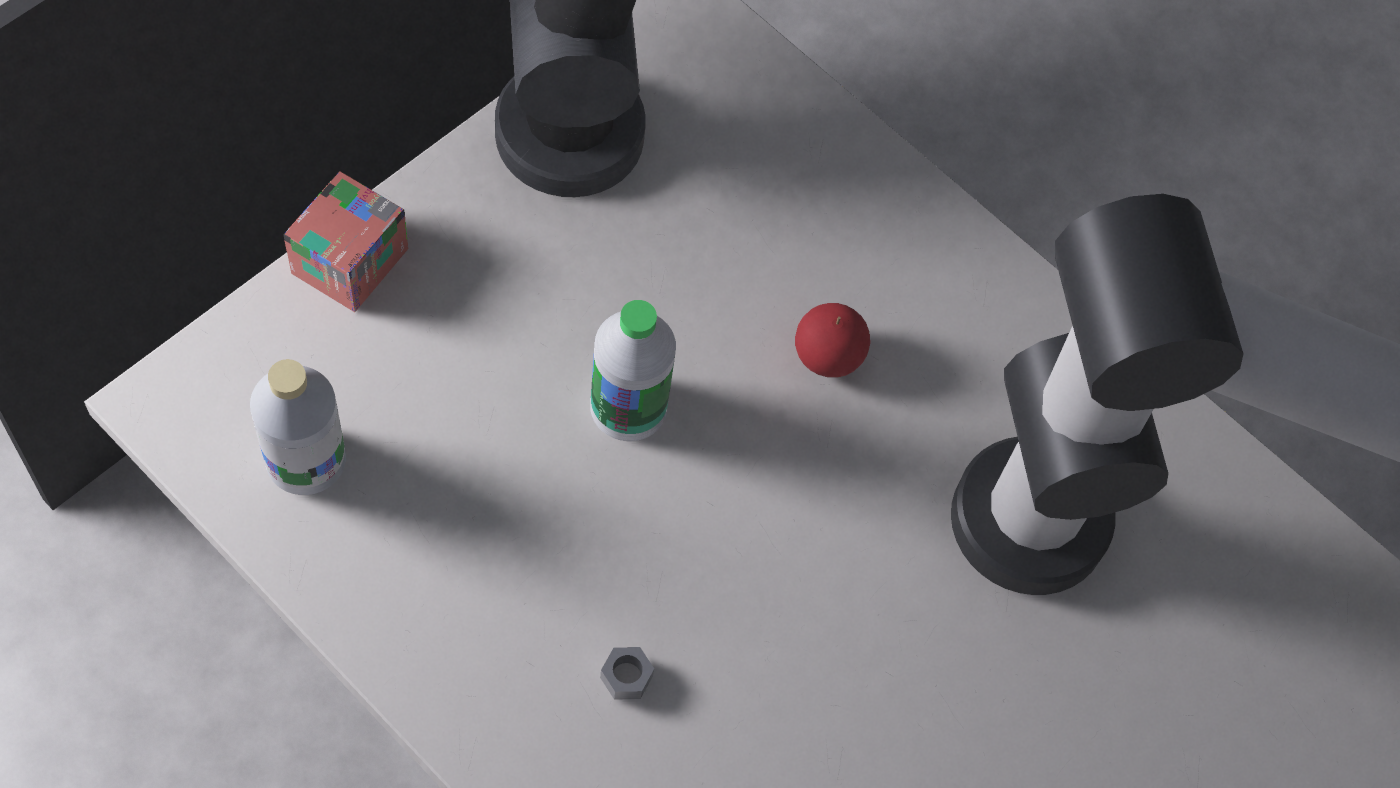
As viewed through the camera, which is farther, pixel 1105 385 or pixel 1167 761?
pixel 1167 761

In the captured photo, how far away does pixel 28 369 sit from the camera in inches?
83.54

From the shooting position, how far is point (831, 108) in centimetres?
193.6

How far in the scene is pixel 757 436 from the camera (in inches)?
69.58

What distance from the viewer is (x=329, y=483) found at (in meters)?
1.706

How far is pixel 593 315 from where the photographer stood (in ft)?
5.938

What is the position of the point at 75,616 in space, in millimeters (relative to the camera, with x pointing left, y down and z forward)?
(735, 262, 2321)

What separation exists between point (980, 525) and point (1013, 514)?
4.4 centimetres

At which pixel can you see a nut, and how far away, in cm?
(631, 658), 164.9 cm

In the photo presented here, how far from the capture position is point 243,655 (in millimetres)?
2316

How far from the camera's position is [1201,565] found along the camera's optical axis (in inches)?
68.71

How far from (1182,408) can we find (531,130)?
25.88 inches

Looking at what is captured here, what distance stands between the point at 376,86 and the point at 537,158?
1.588 ft

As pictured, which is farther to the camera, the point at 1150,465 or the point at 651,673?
the point at 651,673

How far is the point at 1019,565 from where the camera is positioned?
1693 millimetres

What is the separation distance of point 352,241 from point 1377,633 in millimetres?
965

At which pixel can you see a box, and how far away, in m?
[346, 241], 1.744 m

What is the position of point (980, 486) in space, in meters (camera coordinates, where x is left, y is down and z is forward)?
(-0.245, 0.081, 1.724)
